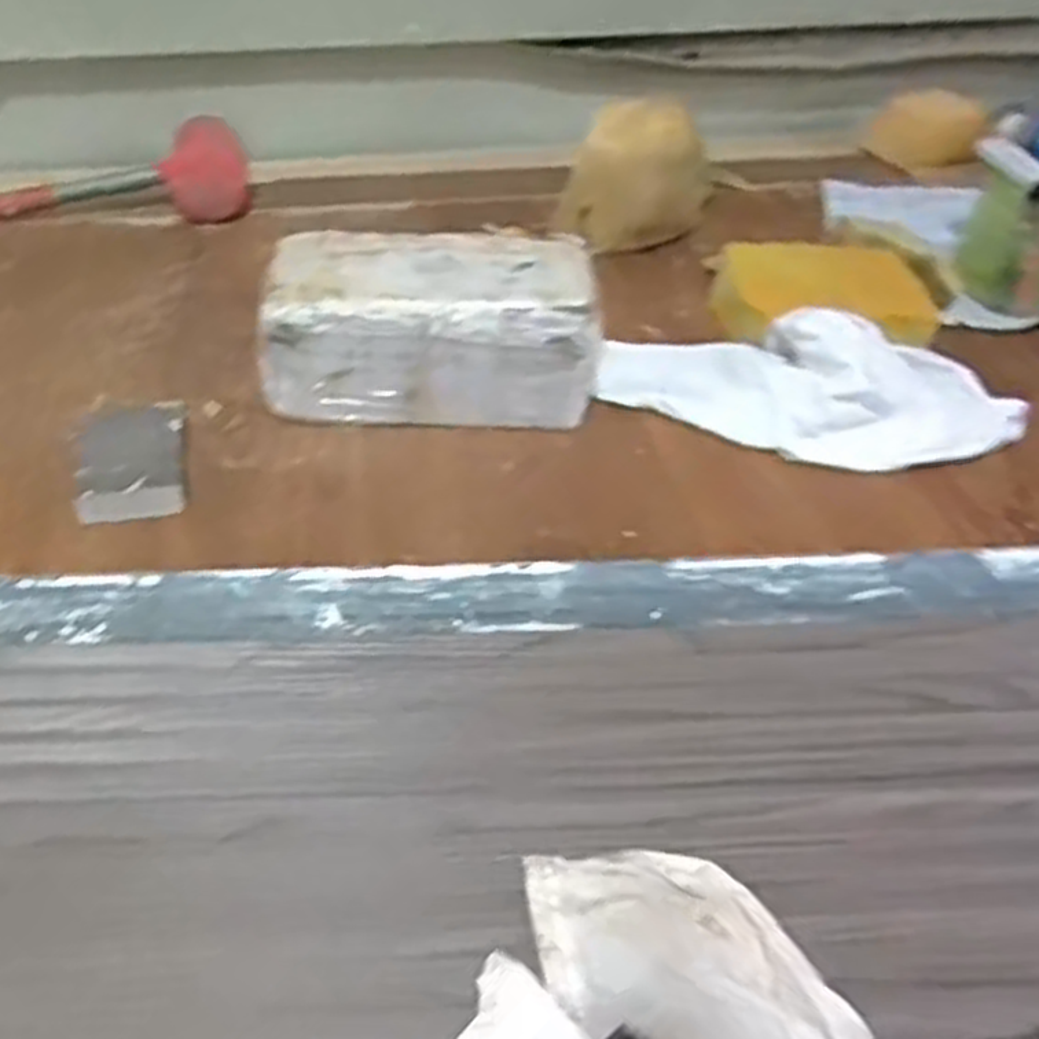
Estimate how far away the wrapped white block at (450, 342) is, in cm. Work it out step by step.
Opposite edges: (255, 329), (603, 338)
Physical span ≈ 25.1 cm
Span in pixels = √((603 - 255)² + (338 - 329)²) = 348 px
Focal length ≈ 1050 px
Distance from the camera = focal length · physical span / span in pixels = 1050 · 25.1 / 348 = 75.7 cm
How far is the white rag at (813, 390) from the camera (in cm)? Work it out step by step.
Opposite edges: (604, 341), (1011, 443)
Physical span ≈ 29.4 cm
Span in pixels = √((1011 - 604)² + (443 - 341)²) = 420 px
Distance from the camera = focal length · physical span / span in pixels = 1050 · 29.4 / 420 = 73.5 cm
